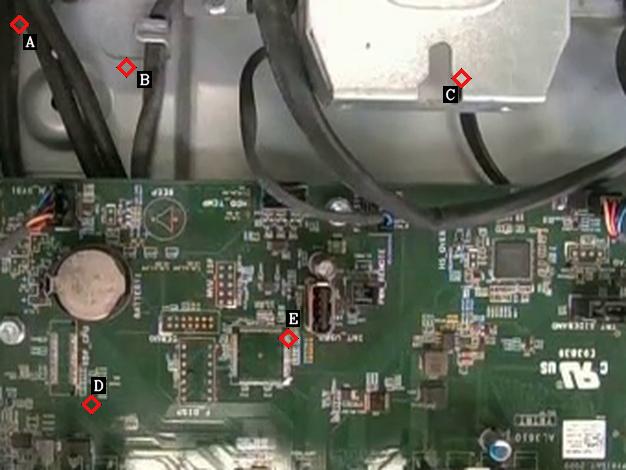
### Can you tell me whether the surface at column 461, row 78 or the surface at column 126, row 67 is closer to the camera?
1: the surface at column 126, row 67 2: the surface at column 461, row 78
2

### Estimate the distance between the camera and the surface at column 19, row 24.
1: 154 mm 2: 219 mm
2

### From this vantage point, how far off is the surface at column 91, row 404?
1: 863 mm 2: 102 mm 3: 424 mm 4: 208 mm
4

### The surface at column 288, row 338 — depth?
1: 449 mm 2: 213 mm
2

